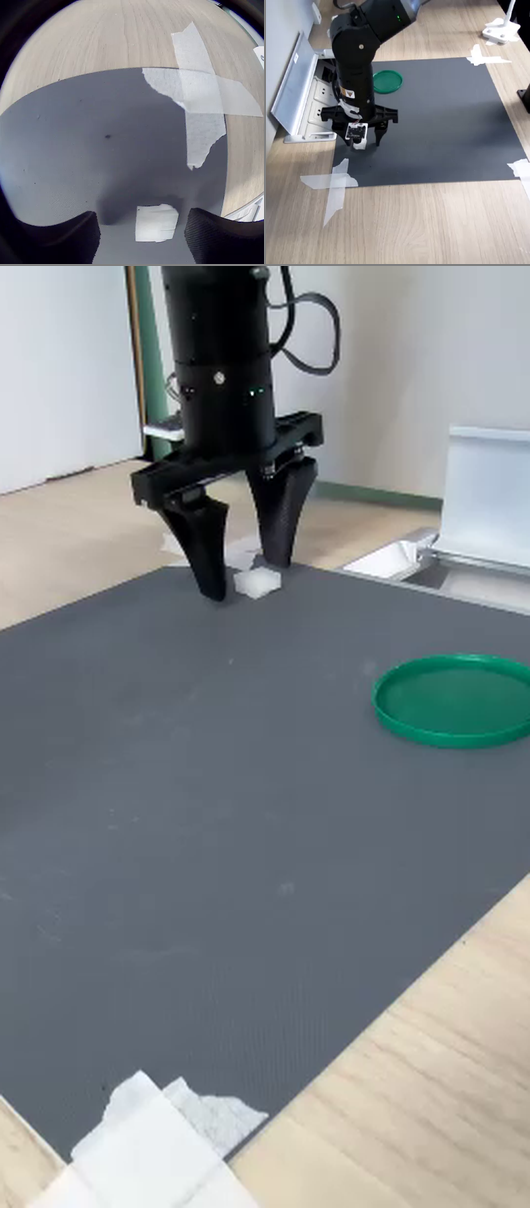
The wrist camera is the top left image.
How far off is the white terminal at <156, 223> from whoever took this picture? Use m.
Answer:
0.083
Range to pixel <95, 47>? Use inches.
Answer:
3.6
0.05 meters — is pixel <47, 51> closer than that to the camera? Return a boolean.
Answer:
false
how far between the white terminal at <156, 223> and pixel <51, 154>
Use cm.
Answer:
8.2
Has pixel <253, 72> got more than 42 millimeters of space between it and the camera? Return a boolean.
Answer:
true
